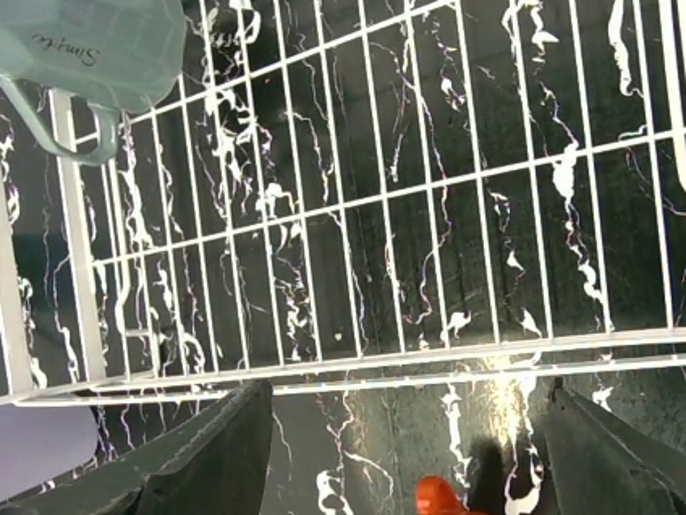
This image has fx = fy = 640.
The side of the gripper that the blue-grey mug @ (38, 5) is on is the left.
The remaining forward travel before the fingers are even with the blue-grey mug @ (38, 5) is 22.9 cm.
